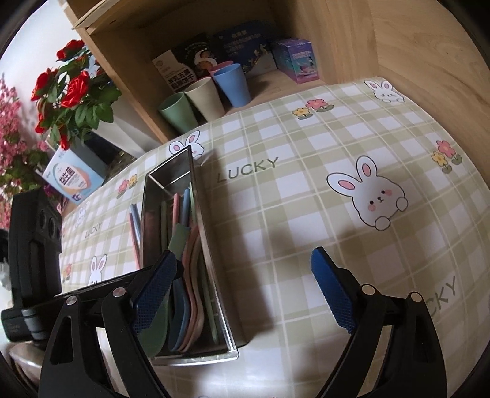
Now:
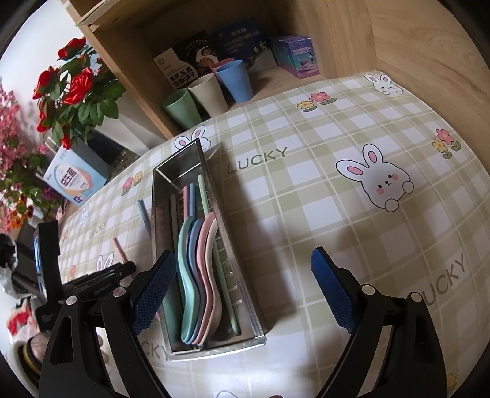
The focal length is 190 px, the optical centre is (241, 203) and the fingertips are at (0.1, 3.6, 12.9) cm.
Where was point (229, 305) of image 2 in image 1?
[210, 315]
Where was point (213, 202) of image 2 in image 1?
[198, 212]
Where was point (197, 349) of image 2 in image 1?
[179, 355]
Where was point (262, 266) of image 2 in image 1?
[243, 280]
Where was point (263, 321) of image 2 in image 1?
[241, 334]
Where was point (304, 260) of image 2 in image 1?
[286, 276]
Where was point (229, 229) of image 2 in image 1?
[213, 240]
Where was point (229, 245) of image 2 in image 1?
[209, 258]
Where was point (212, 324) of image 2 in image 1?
[195, 332]
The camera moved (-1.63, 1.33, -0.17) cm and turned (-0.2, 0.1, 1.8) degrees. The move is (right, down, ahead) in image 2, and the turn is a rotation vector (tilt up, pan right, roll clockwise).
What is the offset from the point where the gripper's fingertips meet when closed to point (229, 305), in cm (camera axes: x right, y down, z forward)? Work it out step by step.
In image 1: (210, 315)
Lens distortion: too large to triangulate
Depth ≈ 16.8 cm
Right of the camera ≈ -1.2 cm
Down from the camera ≈ 10.1 cm
Offset = (right, down, depth) - fingertips = (-1.2, 10.1, 16.8) - (0.1, 3.6, 12.9) = (-1.3, 6.5, 3.9) cm
Between the fingers? no
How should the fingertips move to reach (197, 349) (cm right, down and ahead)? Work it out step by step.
In image 1: (179, 355)
Lens distortion: too large to triangulate
Depth ≈ 14.4 cm
Right of the camera ≈ -4.4 cm
Down from the camera ≈ 14.6 cm
Offset = (right, down, depth) - fingertips = (-4.4, 14.6, 14.4) - (0.1, 3.6, 12.9) = (-4.5, 11.0, 1.5) cm
Between the fingers? no
